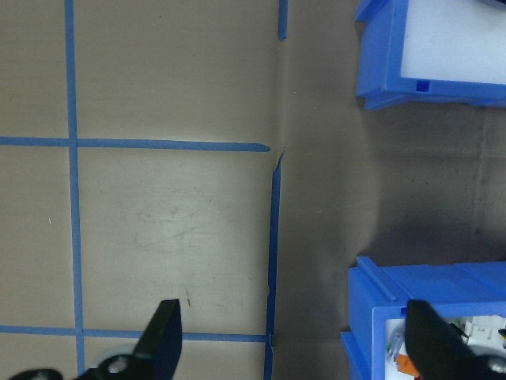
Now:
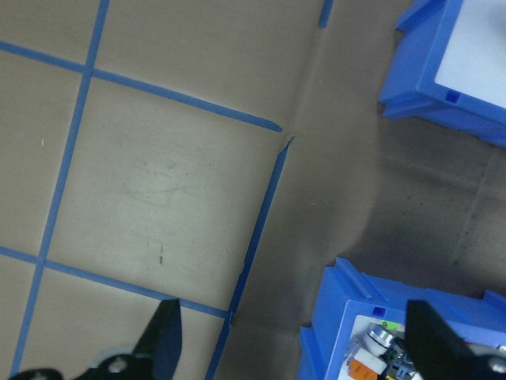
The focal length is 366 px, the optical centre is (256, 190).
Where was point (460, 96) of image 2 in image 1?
[430, 83]
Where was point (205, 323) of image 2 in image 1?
[248, 351]
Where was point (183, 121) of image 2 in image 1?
[174, 166]
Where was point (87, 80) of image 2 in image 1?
[74, 151]
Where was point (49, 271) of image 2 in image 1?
[89, 339]
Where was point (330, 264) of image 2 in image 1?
[352, 264]
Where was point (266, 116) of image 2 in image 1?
[251, 140]
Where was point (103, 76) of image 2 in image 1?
[87, 144]
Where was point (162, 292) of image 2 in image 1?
[198, 332]
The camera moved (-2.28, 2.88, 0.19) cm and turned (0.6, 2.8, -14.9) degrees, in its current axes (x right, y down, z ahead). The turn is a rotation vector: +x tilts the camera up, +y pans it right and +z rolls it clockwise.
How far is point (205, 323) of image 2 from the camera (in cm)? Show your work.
Match in image 1: (248, 351)
Lens distortion: small
Without the rotation = (248, 351) rotated by (-0.6, -2.8, 14.9) degrees = (188, 346)
Shift in y = 346 - 323 = 23 px
Pixels from centre = 346 - 190 = 156 px
Depth = (focal length · move down - pixels from centre · move ahead) / shift = (366 · 2.88 - 156 · 0.19) / 23 = (1054.08 - 29.64) / 23 = 1024.44 / 23 = 44.5 cm
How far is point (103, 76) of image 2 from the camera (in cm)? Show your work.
Match in image 1: (87, 144)
Lens distortion: small
Without the rotation = (87, 144) rotated by (-0.6, -2.8, 14.9) degrees = (83, 102)
Shift in y = 102 - 76 = 26 px
Pixels from centre = 102 - 190 = -88 px
Depth = (focal length · move down - pixels from centre · move ahead) / shift = (366 · 2.88 - (-88) · 0.19) / 26 = (1054.08 - (-16.72)) / 26 = 1070.8 / 26 = 41.2 cm
